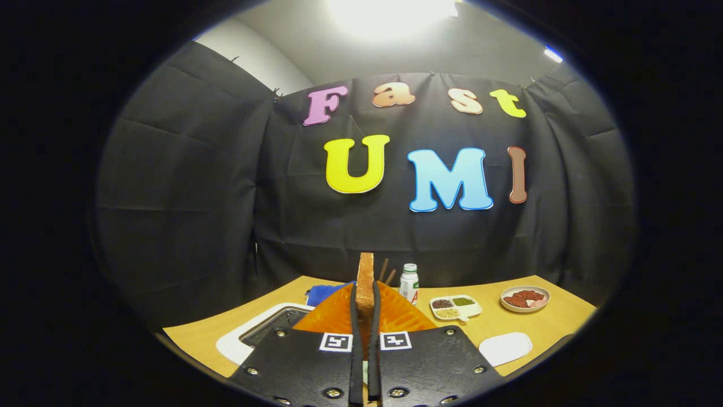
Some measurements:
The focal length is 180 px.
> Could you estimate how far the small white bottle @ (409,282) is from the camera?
around 46.5 cm
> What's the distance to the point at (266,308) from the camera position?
around 45.9 cm
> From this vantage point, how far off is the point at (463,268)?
around 68.0 cm
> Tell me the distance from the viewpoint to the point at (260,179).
around 96.0 cm
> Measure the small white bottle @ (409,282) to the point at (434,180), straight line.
around 48.0 cm
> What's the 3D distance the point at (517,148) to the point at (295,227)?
around 120.5 cm
